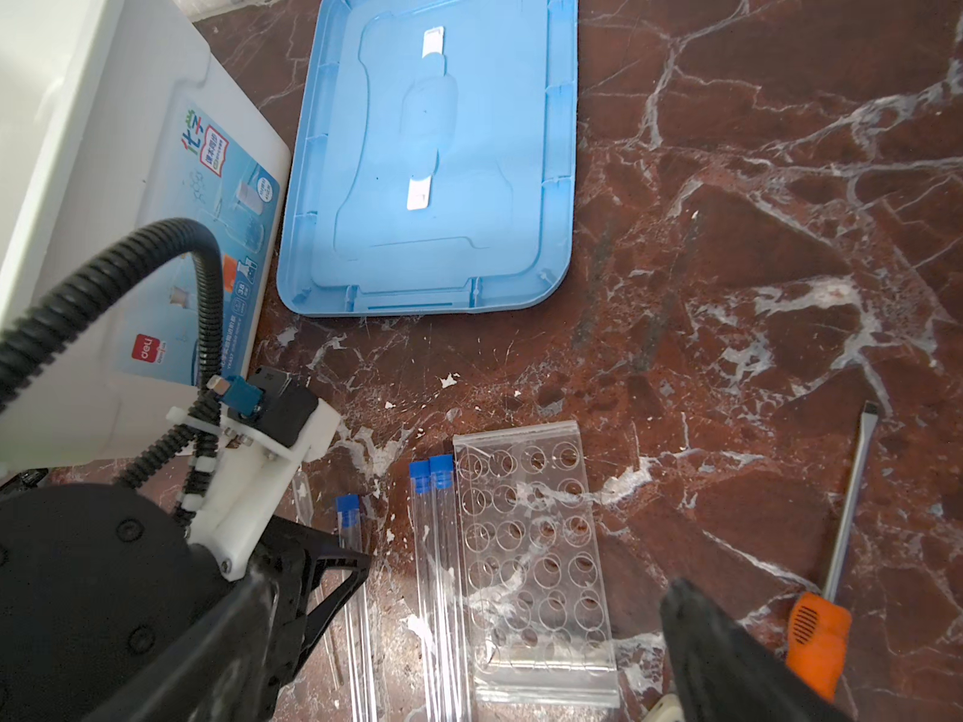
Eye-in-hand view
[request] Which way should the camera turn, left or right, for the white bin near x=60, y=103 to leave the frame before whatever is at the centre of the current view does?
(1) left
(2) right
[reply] (2) right
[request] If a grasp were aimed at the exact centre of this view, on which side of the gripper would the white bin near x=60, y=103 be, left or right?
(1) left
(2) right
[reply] (1) left
